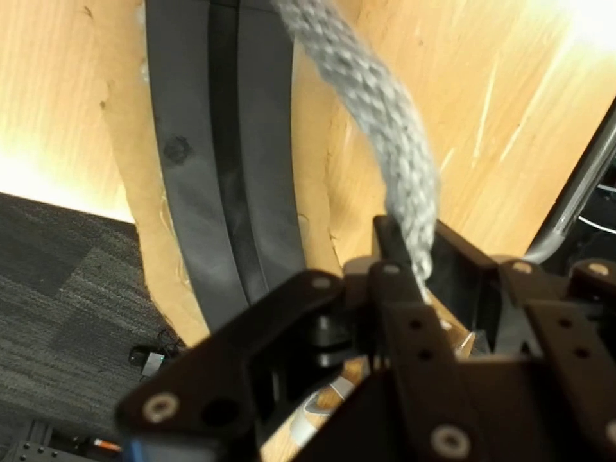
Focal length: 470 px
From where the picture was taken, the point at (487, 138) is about 356mm away.
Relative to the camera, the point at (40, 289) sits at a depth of 1236mm.
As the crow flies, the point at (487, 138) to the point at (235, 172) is 211mm.
